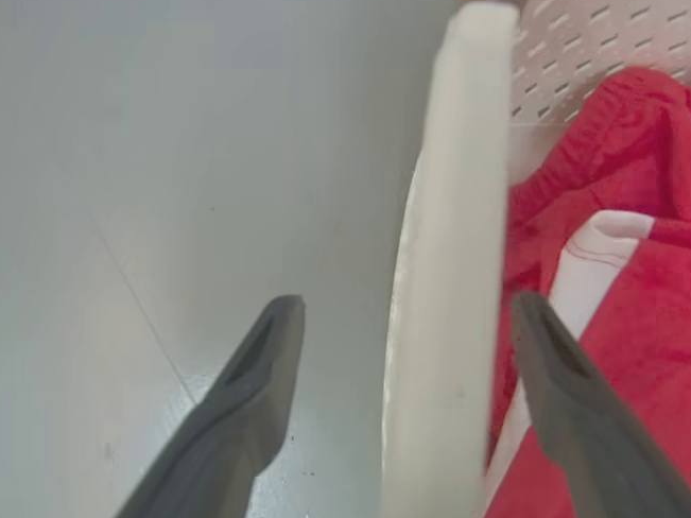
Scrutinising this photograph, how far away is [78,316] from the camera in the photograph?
0.695 ft

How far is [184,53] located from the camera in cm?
22.8

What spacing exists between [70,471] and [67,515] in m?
0.016

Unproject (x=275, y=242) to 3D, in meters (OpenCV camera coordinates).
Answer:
(-0.031, -0.007, 0.228)

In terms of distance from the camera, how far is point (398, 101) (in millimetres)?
227

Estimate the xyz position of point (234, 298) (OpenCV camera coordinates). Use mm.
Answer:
(-46, 16, 222)

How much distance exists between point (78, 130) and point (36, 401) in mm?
109

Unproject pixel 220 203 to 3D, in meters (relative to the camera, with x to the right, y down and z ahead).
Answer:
(-0.054, -0.024, 0.229)

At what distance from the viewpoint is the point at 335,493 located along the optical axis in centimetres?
20.6

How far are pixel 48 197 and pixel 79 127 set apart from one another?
3.2 cm

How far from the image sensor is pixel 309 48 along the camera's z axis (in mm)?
226

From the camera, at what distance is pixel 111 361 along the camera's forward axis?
0.210 metres

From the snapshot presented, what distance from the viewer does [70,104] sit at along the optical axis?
0.227 m

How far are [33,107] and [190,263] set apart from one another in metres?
0.091

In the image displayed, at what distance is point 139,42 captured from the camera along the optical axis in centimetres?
22.8

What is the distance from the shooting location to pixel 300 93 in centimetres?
22.8

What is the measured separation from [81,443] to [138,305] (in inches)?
2.12

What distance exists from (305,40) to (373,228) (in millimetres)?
88
